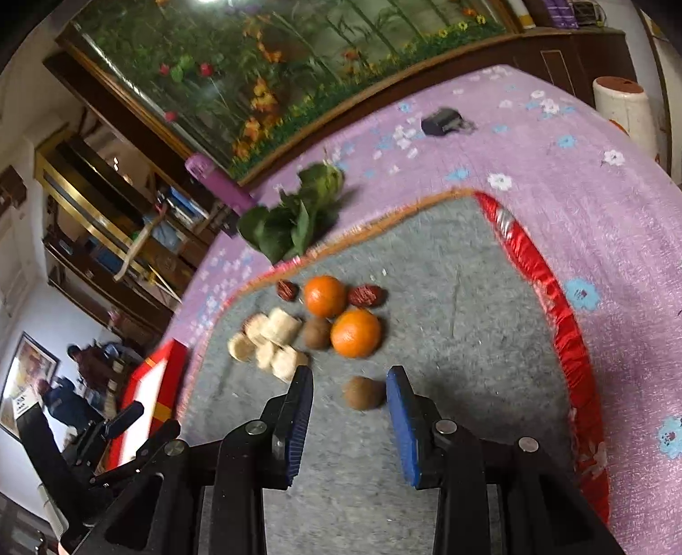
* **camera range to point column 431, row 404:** 8.9 centimetres
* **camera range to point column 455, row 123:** 31.5 centimetres
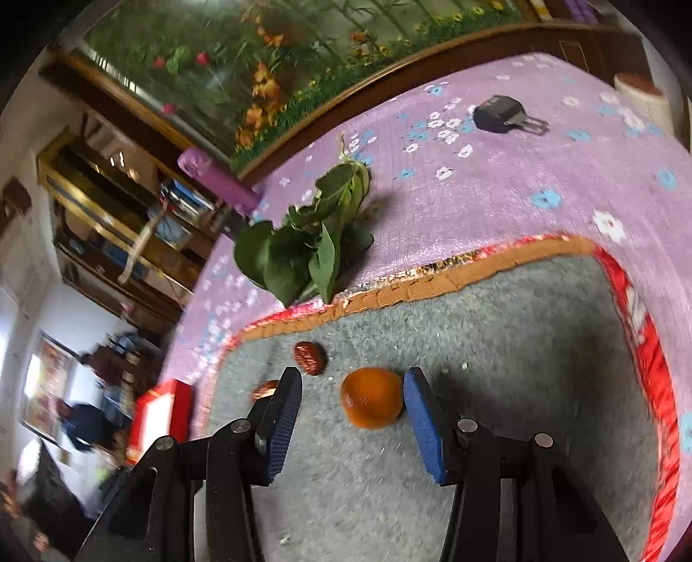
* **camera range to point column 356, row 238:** 23.5 centimetres
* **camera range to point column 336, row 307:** 21.2 centimetres
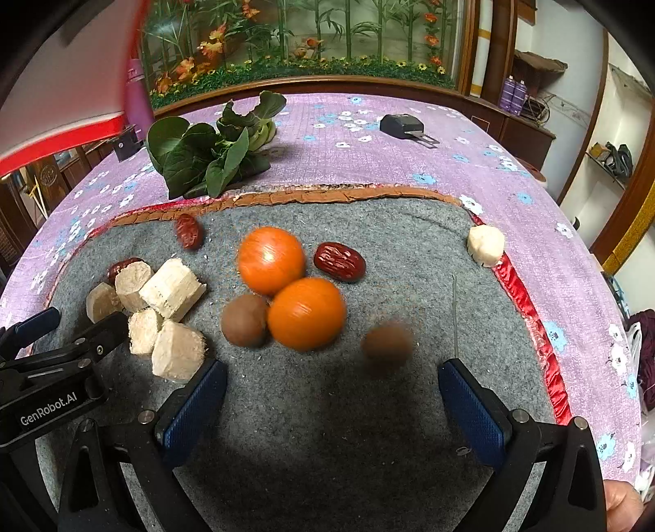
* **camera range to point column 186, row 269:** 11.7 centimetres
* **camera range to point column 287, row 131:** 30.3 centimetres
